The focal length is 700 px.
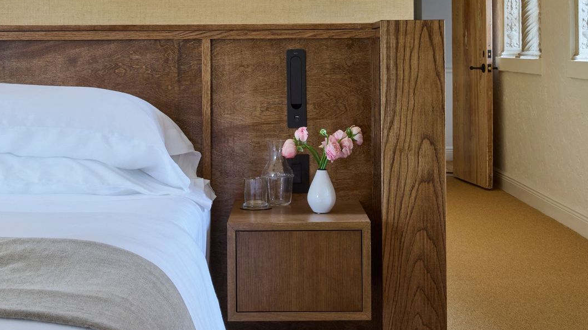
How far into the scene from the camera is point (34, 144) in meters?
1.70

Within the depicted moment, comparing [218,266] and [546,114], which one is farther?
[546,114]

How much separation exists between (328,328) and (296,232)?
0.49 meters

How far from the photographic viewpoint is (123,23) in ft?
8.26

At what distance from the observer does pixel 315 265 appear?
1.76 meters

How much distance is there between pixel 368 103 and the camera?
208 centimetres

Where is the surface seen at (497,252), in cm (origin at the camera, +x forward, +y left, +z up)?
(341, -99, -43)

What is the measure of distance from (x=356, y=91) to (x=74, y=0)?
109 cm

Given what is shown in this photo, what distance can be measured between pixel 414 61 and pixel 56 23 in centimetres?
135

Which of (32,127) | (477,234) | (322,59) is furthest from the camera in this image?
(477,234)

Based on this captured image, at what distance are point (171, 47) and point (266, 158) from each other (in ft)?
1.44

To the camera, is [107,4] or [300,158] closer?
[300,158]

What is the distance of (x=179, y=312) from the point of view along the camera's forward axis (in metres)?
1.01

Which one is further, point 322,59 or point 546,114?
point 546,114

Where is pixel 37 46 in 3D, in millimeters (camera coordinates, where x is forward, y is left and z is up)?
(2125, 771, 358)

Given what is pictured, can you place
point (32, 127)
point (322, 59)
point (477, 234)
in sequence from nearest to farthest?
point (32, 127) → point (322, 59) → point (477, 234)

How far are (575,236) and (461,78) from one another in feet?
7.27

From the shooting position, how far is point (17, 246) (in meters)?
1.07

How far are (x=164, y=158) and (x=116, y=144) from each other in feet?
0.39

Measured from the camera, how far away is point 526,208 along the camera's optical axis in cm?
454

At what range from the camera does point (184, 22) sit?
250 cm

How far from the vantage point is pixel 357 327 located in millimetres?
2106

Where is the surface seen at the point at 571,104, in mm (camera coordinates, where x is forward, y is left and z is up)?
(3918, -1559, 342)
